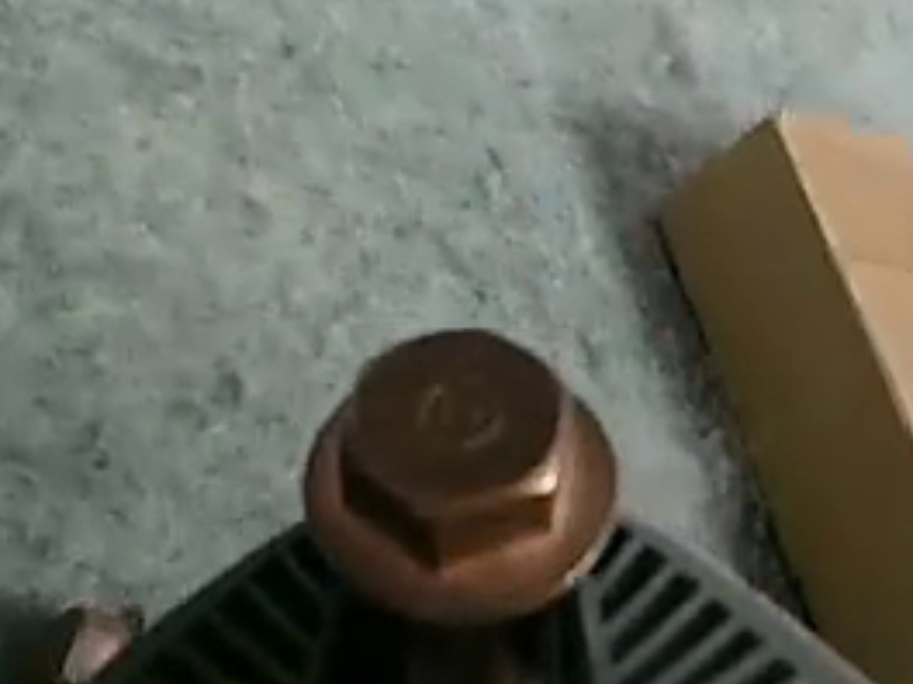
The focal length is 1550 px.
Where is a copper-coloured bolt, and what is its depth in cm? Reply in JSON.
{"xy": [461, 475], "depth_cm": 10.7}
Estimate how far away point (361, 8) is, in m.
0.32
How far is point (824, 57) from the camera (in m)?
0.47
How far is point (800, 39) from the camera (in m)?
0.46
